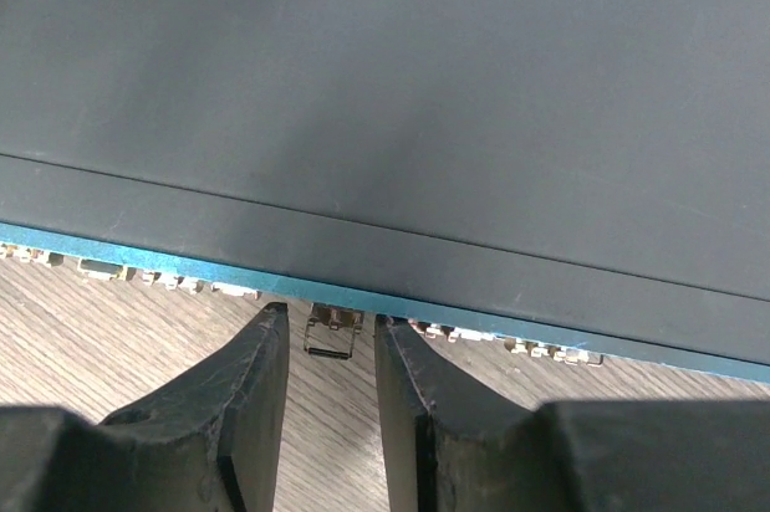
Input: How far back from the lens is the small metal plug located at 327,338? A rough figure will do.
Output: 14 cm.
